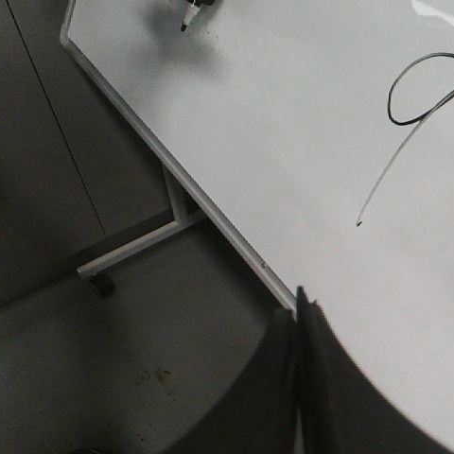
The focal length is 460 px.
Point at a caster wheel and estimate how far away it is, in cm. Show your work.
Pixel: (101, 284)
Endpoints: (97, 274), (107, 295)
Apparent size = √((107 − 97)² + (295 − 274)²) = 23 px
Physical size ≈ 6.5 cm
Depth = focal length × physical size ÷ apparent size = 460 × 6.5 ÷ 23 = 130.0 cm
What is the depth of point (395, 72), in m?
0.377
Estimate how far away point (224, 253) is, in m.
1.392
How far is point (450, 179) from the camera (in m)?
0.349
